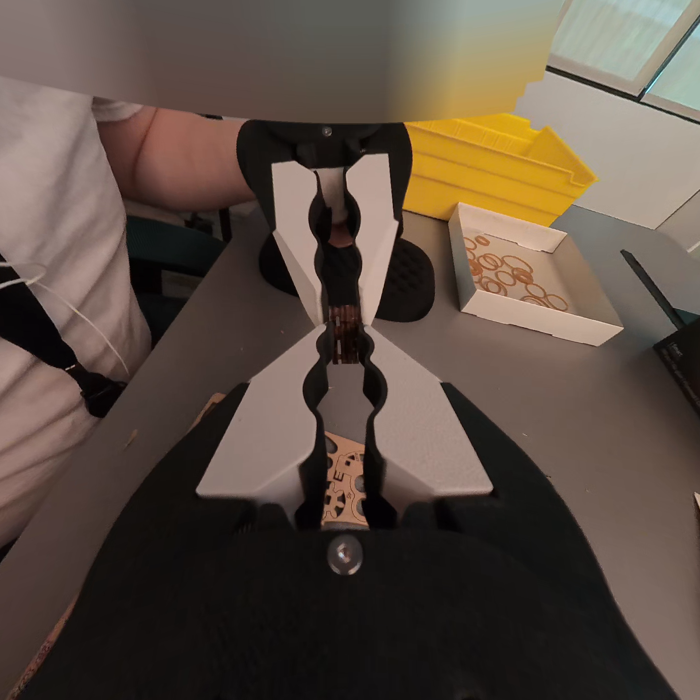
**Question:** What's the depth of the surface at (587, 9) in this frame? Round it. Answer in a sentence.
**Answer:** It's 1.84 meters away.

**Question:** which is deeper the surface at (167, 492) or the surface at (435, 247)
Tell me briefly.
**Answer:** the surface at (435, 247)

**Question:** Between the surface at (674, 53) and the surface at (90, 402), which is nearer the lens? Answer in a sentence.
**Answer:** That's the surface at (90, 402).

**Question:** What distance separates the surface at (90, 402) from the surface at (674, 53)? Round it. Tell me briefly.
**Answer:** Somewhere around 3.48 meters.

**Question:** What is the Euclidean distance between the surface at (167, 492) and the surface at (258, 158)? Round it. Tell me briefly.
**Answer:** 0.17 meters

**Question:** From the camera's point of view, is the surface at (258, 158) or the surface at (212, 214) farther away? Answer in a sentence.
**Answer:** It would be the surface at (212, 214).

